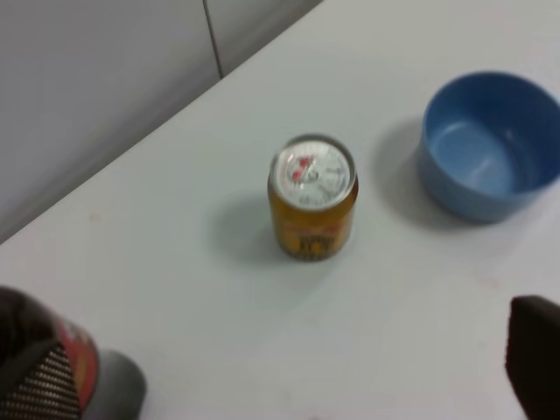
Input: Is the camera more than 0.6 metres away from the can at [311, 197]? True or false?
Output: False.
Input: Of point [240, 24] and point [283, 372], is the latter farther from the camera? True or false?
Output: False.
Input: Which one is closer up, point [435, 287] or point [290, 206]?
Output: Point [290, 206].
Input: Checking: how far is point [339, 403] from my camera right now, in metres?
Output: Around 0.380 metres.
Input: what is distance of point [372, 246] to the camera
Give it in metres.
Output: Around 0.432 metres.
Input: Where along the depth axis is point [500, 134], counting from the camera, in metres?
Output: Around 0.461 metres.
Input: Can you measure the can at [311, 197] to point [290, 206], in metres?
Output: Around 0.015 metres.
